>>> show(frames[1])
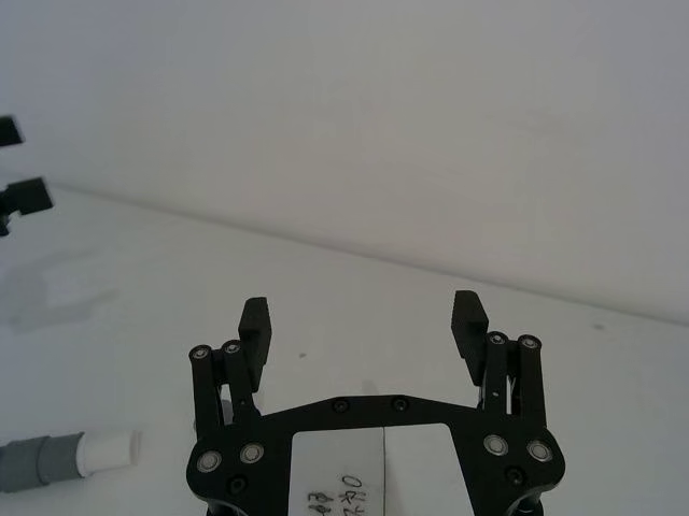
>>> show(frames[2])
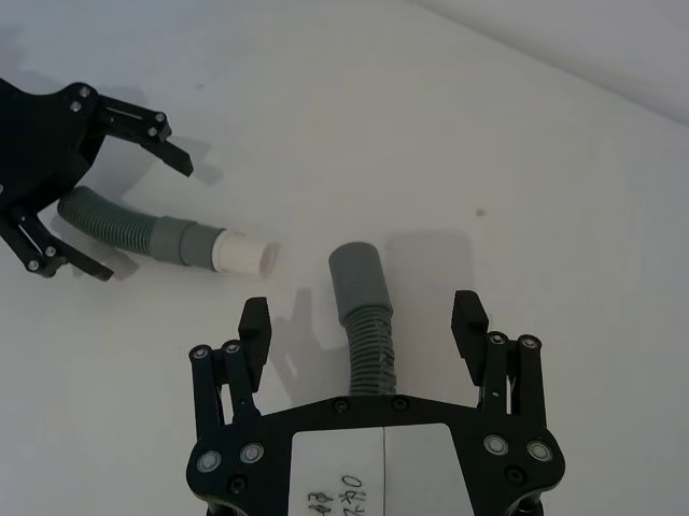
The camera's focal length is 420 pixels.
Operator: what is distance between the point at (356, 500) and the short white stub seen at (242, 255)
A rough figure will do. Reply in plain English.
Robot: It's about 15cm.
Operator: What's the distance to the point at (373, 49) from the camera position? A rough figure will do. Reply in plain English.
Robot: I'd say 33cm.
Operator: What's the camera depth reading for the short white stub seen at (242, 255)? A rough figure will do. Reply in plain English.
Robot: I'd estimate 22cm.
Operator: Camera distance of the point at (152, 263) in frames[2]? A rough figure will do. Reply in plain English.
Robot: About 25cm from the camera.
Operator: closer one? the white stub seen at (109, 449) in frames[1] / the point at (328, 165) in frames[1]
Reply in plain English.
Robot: The white stub seen at (109, 449) in frames[1] is the nearer one.
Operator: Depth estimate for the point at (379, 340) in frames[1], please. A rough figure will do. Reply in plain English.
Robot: The point at (379, 340) in frames[1] sits about 36cm away.
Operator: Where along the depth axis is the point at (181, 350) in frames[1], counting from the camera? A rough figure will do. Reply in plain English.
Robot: 33cm, roughly.
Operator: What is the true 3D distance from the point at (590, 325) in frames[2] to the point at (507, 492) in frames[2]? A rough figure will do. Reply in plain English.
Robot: My estimate is 15cm.
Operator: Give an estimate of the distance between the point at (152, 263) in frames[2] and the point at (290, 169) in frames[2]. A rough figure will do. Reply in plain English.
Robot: It comes to 10cm.
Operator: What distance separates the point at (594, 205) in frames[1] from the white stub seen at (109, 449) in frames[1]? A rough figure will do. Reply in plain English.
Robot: Somewhere around 40cm.
